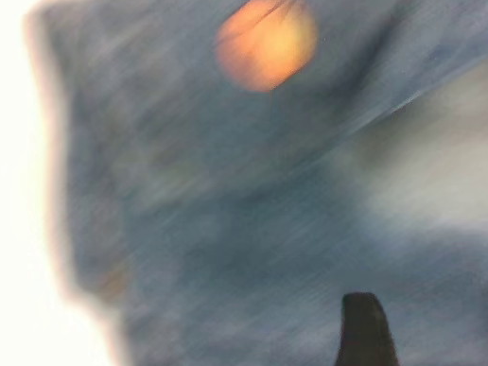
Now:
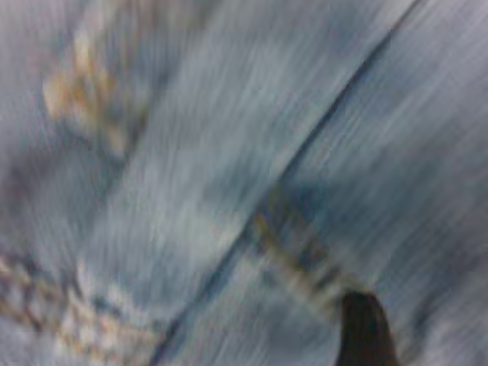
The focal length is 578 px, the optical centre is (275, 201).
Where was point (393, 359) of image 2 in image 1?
on the gripper
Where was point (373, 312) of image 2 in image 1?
on the gripper
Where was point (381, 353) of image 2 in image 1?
on the gripper
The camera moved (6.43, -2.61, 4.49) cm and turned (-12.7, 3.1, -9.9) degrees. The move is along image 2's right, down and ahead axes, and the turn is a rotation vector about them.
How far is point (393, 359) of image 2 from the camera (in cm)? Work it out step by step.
In image 1: it moves with the camera, so can't triangulate
Estimated depth: about 9.7 cm
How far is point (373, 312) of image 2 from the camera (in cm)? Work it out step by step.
In image 1: it moves with the camera, so can't triangulate
Estimated depth: about 11.5 cm
